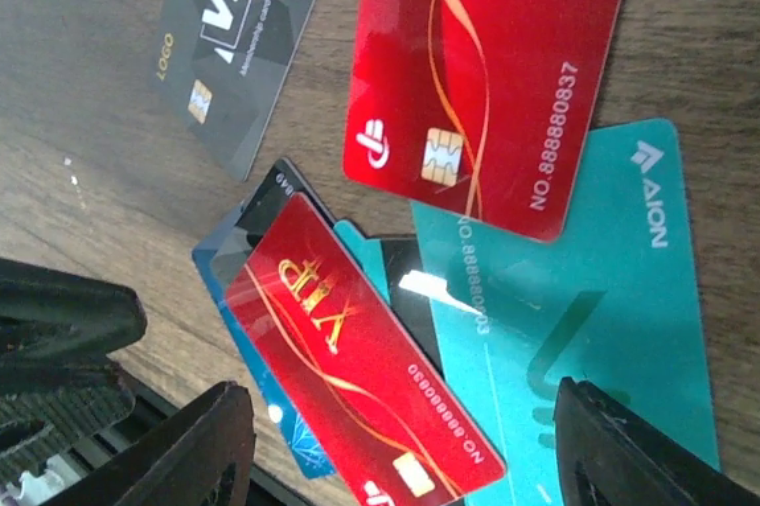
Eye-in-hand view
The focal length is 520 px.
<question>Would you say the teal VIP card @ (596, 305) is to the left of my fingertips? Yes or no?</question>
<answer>No</answer>
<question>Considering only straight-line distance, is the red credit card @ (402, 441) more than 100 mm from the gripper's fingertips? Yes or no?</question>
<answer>No</answer>
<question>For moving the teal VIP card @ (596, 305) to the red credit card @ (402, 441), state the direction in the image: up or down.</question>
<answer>Down</answer>
